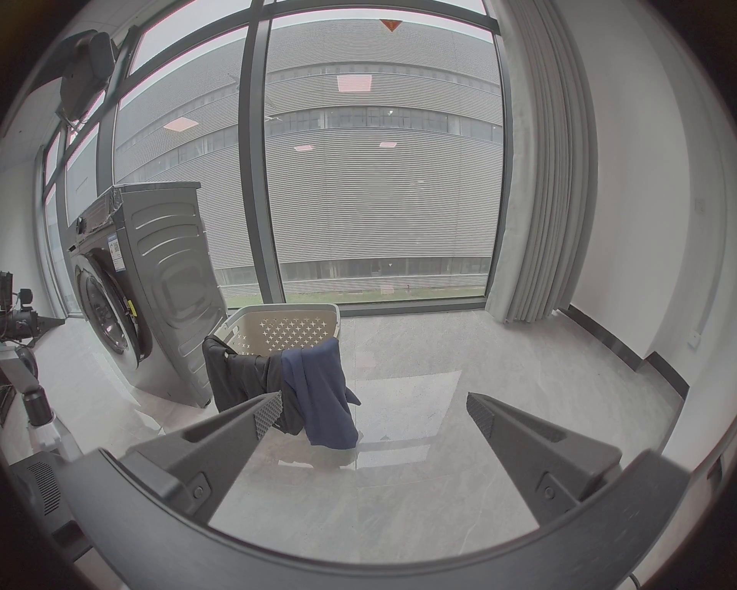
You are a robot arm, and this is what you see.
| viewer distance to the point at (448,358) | 89.3 cm |
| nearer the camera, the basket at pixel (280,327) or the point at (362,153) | the basket at pixel (280,327) |
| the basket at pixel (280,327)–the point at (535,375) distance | 112.7 cm |
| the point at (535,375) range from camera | 72.4 cm |
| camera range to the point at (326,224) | 109.2 cm |
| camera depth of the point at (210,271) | 71.4 cm |
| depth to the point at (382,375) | 81.6 cm |
